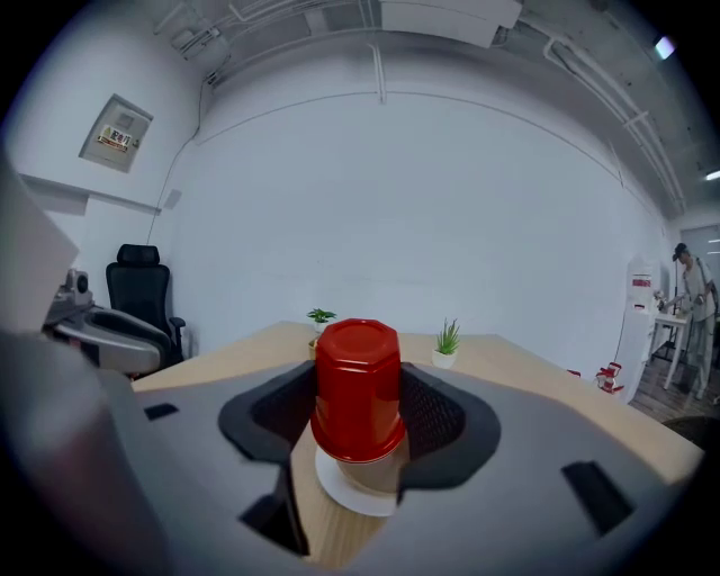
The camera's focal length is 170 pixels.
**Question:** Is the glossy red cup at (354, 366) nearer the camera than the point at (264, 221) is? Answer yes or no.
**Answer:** Yes

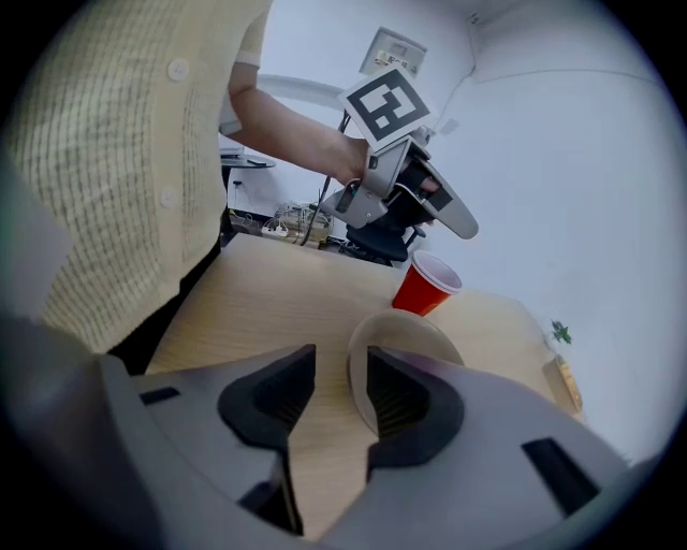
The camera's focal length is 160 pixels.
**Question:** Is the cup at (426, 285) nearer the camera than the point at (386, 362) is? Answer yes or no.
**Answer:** No

